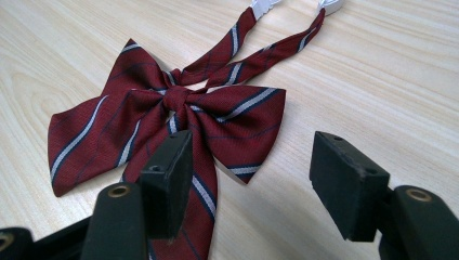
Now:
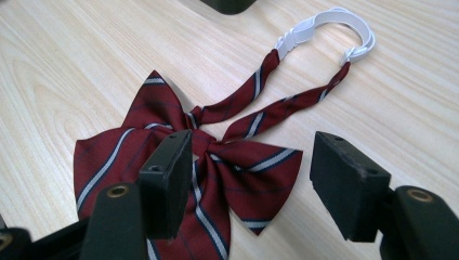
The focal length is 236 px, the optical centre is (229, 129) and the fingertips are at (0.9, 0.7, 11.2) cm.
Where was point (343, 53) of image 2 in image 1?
[317, 6]
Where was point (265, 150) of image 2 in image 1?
[246, 91]
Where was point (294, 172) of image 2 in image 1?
[280, 110]
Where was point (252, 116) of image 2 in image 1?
[231, 65]
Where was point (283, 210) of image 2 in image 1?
[272, 153]
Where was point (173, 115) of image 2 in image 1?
[151, 76]
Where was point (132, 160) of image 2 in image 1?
[109, 122]
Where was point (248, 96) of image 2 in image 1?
[226, 52]
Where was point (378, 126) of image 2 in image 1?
[362, 66]
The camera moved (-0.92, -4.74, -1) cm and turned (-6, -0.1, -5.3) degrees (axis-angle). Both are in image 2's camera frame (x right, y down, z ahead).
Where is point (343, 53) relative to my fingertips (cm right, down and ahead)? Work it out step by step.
Match in image 1: (317, 6)
Lens distortion: small
Corrected for the turn = (317, 6) rotated by (6, 0.1, 5.3) degrees = (336, -18)
Parallax in y = -18 − 53 = -71 px
Pixels from centre = -18 − 129 = -147 px
Depth = (focal length × move down − pixels from centre × move ahead) ÷ parallax = (236 × (-4.74) − (-147) × (-1)) ÷ (-71) = (-1118.64 − 147) ÷ (-71) = -1265.64 ÷ (-71) = 17.8 cm
Right of the camera = (x − centre x) × depth ÷ focal length = (343 − 229) × 17.8 ÷ 236 = 8.6 cm
Down from the camera = (y − centre y) × depth ÷ focal length = (53 − 129) × 17.8 ÷ 236 = -5.7 cm
From the fingertips = (right, down, depth) − fingertips = (8.6, -5.7, 17.8) − (0.9, 0.7, 11.2) = (7.7, -6.4, 6.6) cm
Between the fingers? no
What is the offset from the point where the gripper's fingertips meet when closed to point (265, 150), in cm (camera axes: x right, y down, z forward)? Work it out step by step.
Match in image 1: (246, 91)
Lens distortion: small
Corrected for the turn = (246, 91) rotated by (6, 0.1, 5.3) degrees = (251, 67)
Parallax in y = 67 − 150 = -83 px
Pixels from centre = 67 − 129 = -62 px
Depth = (focal length × move down − pixels from centre × move ahead) ÷ parallax = (236 × (-4.74) − (-62) × (-1)) ÷ (-83) = (-1118.64 − 62) ÷ (-83) = -1180.64 ÷ (-83) = 14.2 cm
Right of the camera = (x − centre x) × depth ÷ focal length = (265 − 229) × 14.2 ÷ 236 = 2.2 cm
Down from the camera = (y − centre y) × depth ÷ focal length = (150 − 129) × 14.2 ÷ 236 = 1.3 cm
From the fingertips = (right, down, depth) − fingertips = (2.2, 1.3, 14.2) − (0.9, 0.7, 11.2) = (1.3, 0.6, 3.0) cm
Between the fingers? no
